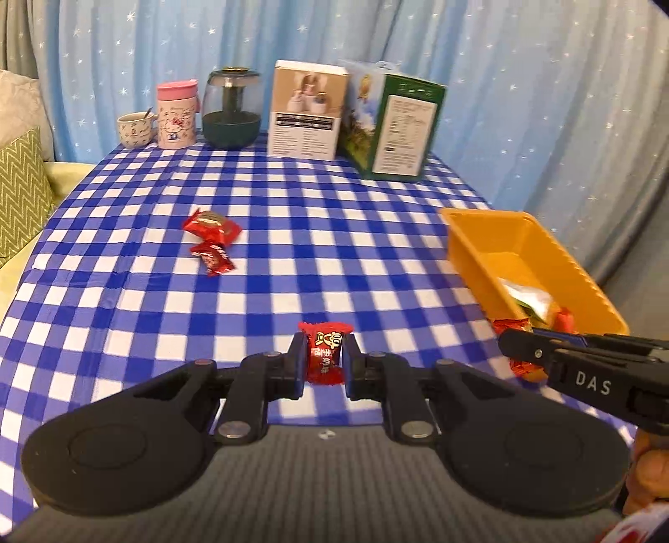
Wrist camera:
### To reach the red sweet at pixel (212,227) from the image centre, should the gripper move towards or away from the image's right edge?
away from

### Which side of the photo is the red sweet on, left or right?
left

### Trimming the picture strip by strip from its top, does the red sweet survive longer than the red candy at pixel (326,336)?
no

